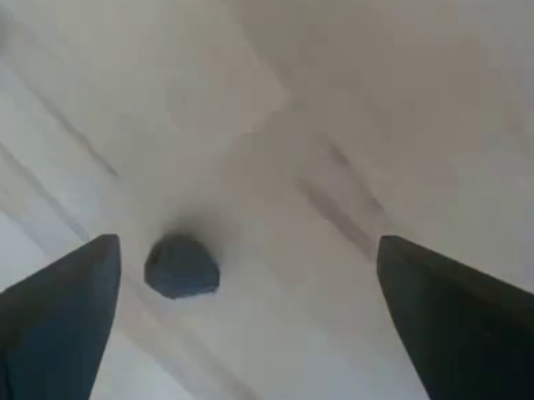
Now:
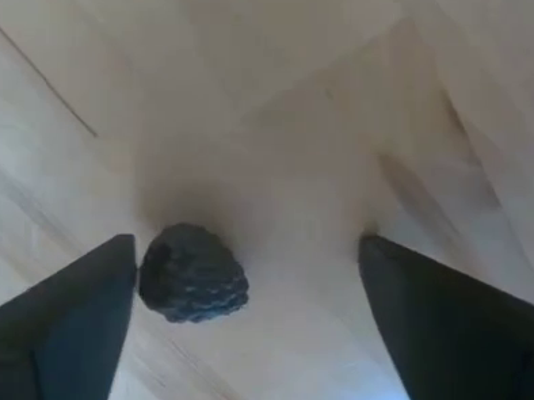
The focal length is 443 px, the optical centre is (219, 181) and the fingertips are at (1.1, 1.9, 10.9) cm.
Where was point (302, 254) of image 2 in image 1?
[259, 250]
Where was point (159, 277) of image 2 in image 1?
[156, 267]
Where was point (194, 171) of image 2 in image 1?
[183, 198]
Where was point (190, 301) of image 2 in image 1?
[177, 284]
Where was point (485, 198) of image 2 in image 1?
[372, 204]
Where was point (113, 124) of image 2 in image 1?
[131, 172]
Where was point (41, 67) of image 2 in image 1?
[88, 141]
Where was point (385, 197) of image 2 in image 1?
[306, 208]
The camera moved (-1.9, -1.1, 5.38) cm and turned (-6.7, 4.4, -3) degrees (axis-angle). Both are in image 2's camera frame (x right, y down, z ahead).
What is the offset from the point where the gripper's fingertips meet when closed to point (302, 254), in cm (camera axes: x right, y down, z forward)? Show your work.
Same point in image 1: (259, 250)
Lens distortion: small
Without the rotation = (259, 250) rotated by (6.7, -4.4, 3) degrees = (222, 199)
Disparity in x = 222 - 302 = -80 px
Pixels from centre = 222 - 219 = 3 px
Depth = (focal length × move right - pixels from centre × move ahead) / disparity = (443 × (-1.9) - 3 × 5.38) / (-80) = (-841.7 - 16.14) / (-80) = -857.84 / (-80) = 10.7 cm
Right of the camera = (x - centre x) × depth / focal length = (302 - 219) × 10.7 / 443 = 2.0 cm
Down from the camera = (y - centre y) × depth / focal length = (254 - 181) × 10.7 / 443 = 1.8 cm
Offset = (right, down, depth) - fingertips = (2.0, 1.8, 10.7) - (1.1, 1.9, 10.9) = (0.9, -0.1, -0.2) cm
Between the fingers? yes
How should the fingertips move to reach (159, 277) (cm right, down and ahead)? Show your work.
Same point in image 1: (156, 267)
Lens distortion: small
Without the rotation = (156, 267) rotated by (6.7, -4.4, 3) degrees = (119, 211)
Disparity in y = 211 - 277 = -66 px
Pixels from centre = 211 - 181 = 30 px
Depth = (focal length × move down - pixels from centre × move ahead) / disparity = (443 × (-1.1) - 30 × 5.38) / (-66) = (-487.3 - 161.4) / (-66) = -648.7 / (-66) = 9.8 cm
Right of the camera = (x - centre x) × depth / focal length = (159 - 219) × 9.8 / 443 = -1.3 cm
Down from the camera = (y - centre y) × depth / focal length = (277 - 181) × 9.8 / 443 = 2.1 cm
Offset = (right, down, depth) - fingertips = (-1.3, 2.1, 9.8) - (1.1, 1.9, 10.9) = (-2.4, 0.2, -1.1) cm
Between the fingers? maybe
